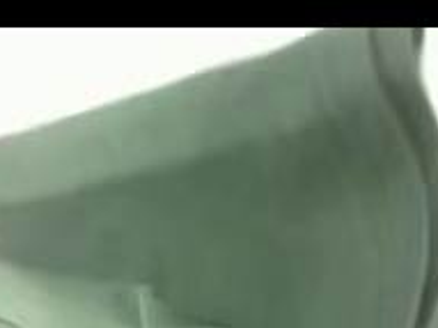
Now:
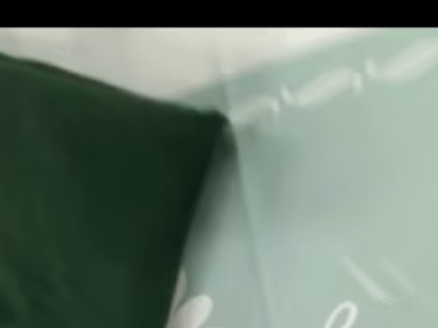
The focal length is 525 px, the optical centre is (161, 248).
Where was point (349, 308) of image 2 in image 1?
out of view
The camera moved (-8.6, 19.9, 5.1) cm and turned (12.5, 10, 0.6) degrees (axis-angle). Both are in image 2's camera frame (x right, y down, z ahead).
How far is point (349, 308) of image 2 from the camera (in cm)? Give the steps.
Match in image 1: out of view, so can't triangulate
Depth by eye ≈ 22.7 cm
